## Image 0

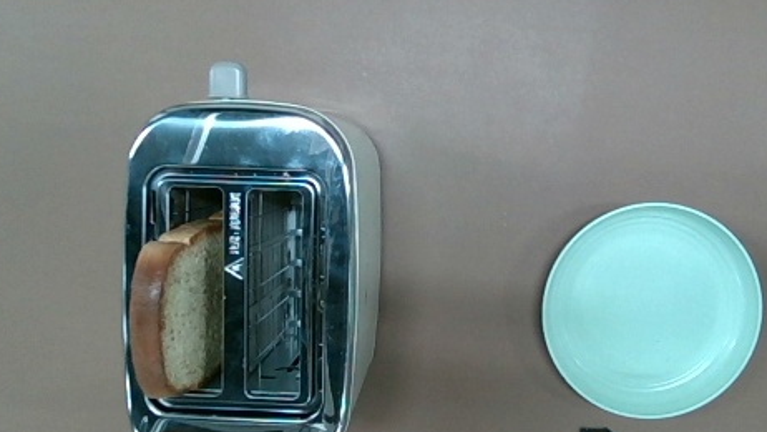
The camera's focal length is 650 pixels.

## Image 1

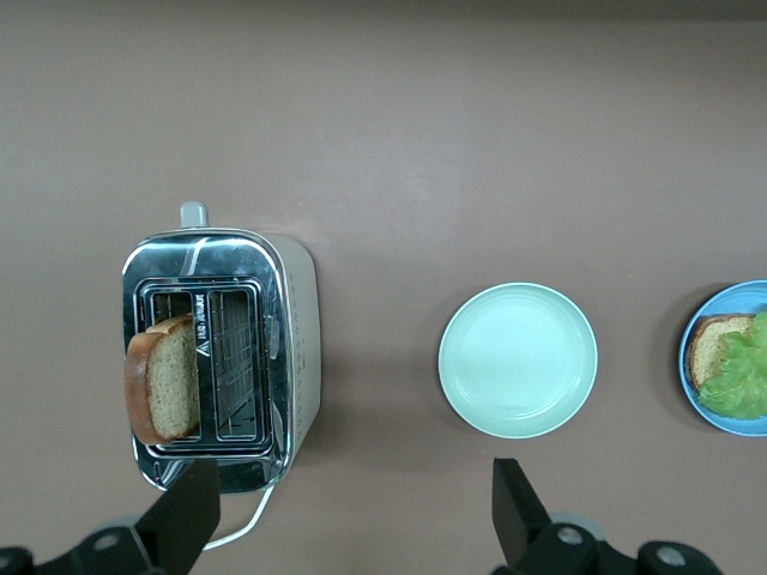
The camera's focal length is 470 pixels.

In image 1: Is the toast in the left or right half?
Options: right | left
right

